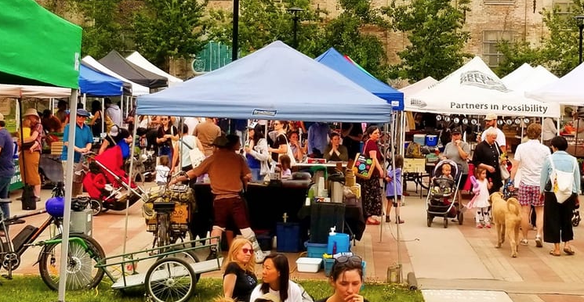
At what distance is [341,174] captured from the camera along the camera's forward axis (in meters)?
14.2

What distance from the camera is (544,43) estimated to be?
129ft

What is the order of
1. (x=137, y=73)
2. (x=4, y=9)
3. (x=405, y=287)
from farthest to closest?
(x=137, y=73) > (x=405, y=287) > (x=4, y=9)

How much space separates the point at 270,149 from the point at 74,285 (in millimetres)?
8727

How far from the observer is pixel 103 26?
39412 millimetres

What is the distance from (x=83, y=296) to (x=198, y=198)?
10.4 ft

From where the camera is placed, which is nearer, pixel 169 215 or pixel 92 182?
pixel 169 215

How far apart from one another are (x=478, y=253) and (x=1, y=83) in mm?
9227

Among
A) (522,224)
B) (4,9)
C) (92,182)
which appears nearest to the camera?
(4,9)

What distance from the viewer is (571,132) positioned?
95.7 ft

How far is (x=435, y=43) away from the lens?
119 ft

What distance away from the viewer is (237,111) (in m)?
11.9

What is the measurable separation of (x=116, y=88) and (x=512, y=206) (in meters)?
9.36

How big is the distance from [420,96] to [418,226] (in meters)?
3.85

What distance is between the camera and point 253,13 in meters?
36.2

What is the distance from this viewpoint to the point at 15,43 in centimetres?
495

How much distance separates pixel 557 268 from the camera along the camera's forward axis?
12.8m

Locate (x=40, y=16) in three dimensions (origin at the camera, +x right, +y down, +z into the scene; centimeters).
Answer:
(-148, -79, 544)

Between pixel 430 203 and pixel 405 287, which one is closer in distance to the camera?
pixel 405 287

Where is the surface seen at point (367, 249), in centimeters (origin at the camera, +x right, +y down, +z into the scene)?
(117, 151, 1424)

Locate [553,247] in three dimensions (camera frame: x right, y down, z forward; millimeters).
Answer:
(4116, 1521, 14376)

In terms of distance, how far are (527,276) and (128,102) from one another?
780 inches

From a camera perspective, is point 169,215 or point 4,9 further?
point 169,215
